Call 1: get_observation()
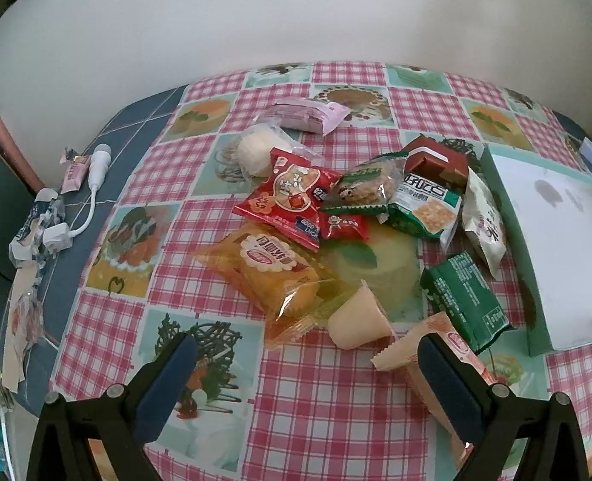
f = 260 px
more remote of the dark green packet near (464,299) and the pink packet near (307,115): The pink packet.
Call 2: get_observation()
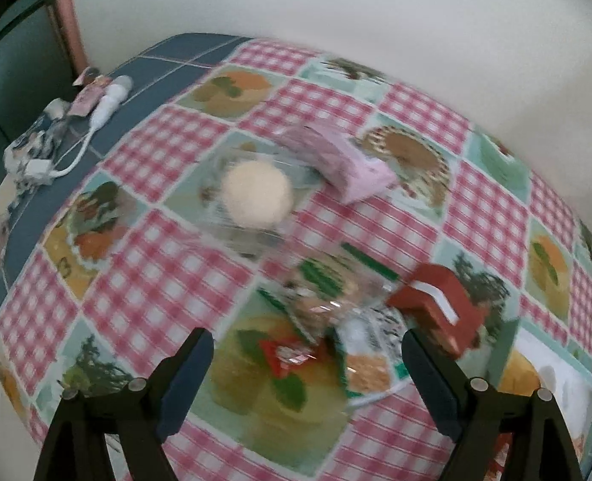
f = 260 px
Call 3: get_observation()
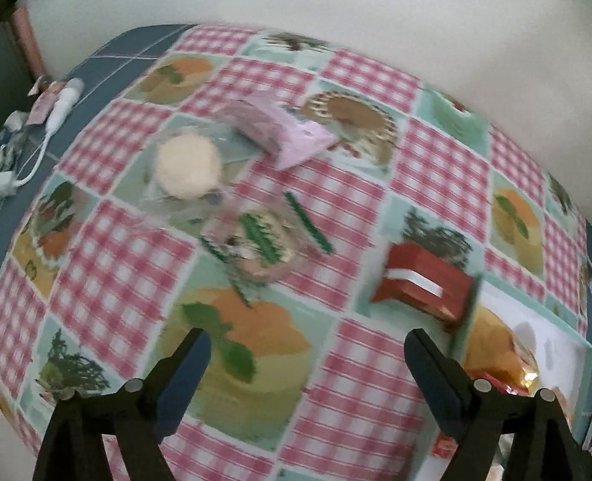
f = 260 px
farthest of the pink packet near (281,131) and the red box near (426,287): The pink packet.
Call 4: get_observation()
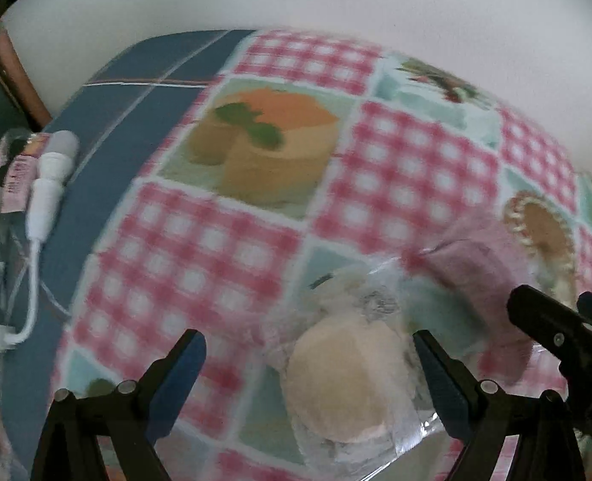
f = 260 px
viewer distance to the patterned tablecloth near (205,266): 0.134 m.
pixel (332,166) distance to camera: 0.157 m.
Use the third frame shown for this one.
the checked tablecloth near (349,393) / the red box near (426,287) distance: 0.093 m.
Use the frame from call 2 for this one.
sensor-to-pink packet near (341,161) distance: 0.205 m.
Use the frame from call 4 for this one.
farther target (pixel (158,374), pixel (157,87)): Pixel (157,87).
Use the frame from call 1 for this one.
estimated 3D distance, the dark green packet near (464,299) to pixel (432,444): 0.101 m.
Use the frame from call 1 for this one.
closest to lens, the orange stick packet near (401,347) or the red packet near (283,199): The orange stick packet.
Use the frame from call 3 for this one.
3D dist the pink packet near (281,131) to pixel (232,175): 0.056 m.
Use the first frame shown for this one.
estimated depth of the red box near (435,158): 0.207 m.
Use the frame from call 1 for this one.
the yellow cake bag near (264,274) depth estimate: 0.159 m.
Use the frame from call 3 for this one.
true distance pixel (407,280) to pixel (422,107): 0.233 m.
